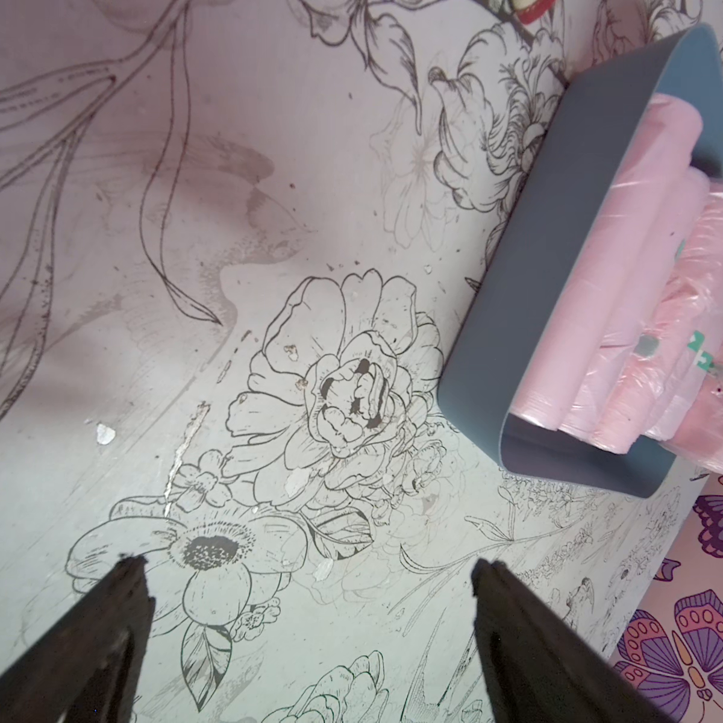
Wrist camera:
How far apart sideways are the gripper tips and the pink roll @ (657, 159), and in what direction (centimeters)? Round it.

Right: 13 cm.

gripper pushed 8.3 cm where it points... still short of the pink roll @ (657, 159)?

Yes.

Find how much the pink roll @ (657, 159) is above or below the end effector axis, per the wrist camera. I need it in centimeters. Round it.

Up: 8 cm.

